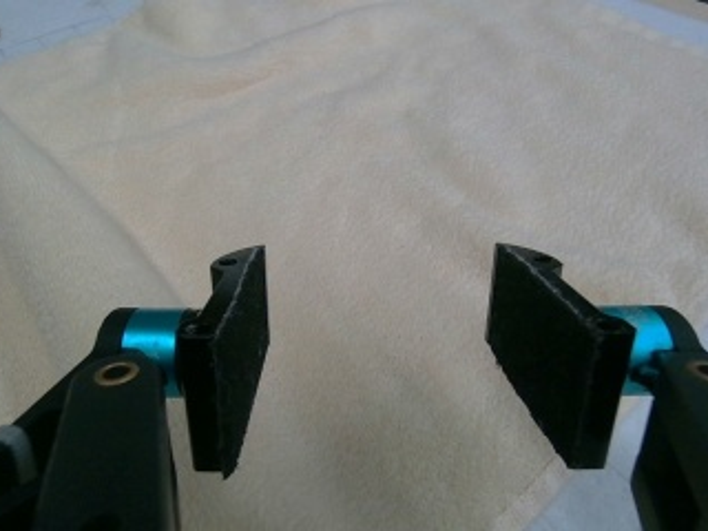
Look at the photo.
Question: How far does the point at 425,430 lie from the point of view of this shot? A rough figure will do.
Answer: 13 cm

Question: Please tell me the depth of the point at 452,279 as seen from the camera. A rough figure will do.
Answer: 17 cm

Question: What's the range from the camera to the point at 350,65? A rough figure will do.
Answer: 26 cm

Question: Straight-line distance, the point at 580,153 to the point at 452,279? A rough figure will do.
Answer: 9 cm

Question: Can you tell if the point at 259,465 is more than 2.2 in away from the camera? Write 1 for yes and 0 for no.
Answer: 1

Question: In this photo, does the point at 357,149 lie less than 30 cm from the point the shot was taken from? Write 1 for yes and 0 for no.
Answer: 1

